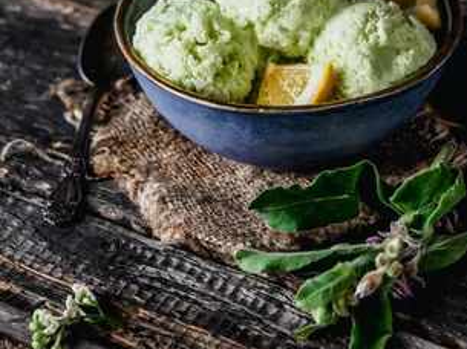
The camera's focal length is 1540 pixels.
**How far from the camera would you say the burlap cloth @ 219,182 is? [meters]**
Around 0.652 m

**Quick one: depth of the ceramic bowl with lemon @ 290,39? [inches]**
Around 24.9 in

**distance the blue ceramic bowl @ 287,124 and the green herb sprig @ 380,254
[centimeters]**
Around 6.2 cm

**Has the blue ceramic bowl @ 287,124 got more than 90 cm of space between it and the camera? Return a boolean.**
False

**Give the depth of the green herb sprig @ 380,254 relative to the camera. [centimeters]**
Around 58.9 cm

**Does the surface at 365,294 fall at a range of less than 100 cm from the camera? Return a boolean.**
True

